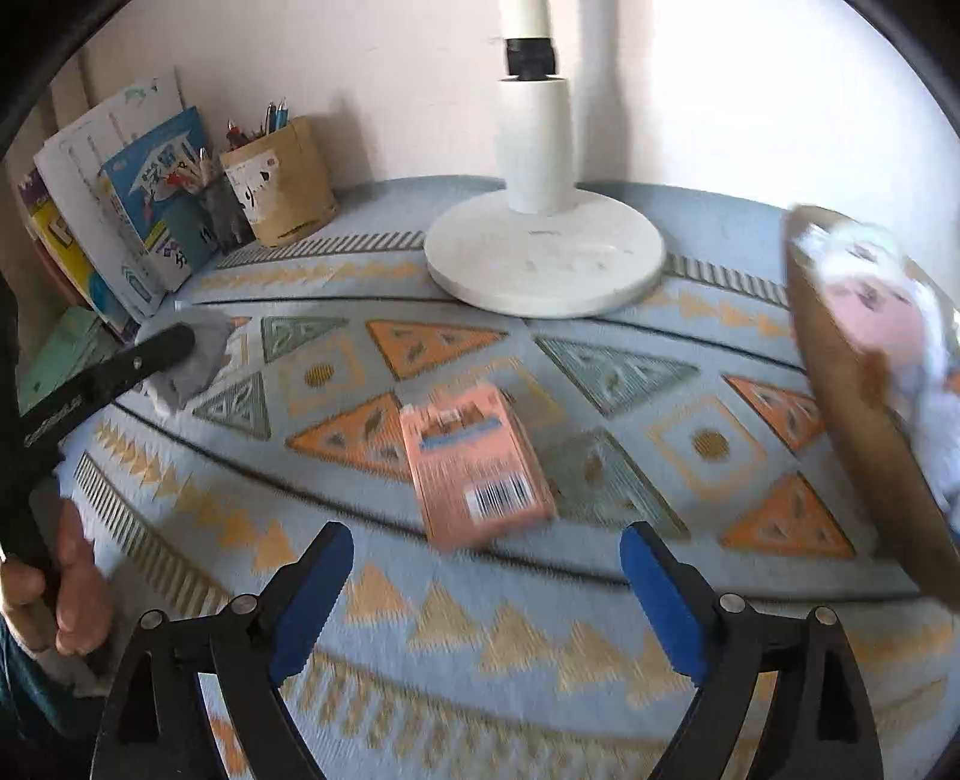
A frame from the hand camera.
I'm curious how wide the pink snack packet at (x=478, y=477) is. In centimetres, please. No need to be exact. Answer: 4 centimetres
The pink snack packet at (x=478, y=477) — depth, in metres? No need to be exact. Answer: 0.12 metres
